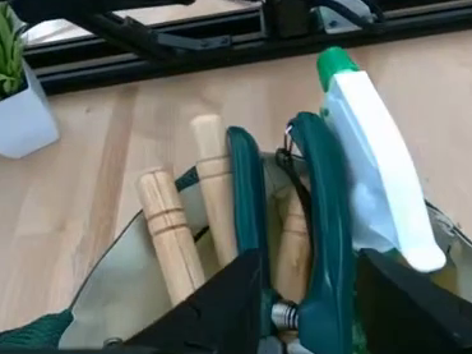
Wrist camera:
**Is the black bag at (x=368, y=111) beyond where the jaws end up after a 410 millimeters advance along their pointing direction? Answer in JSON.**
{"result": null}

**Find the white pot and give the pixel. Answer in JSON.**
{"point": [8, 123]}

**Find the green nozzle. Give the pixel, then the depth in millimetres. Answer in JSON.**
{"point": [334, 63], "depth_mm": 159}

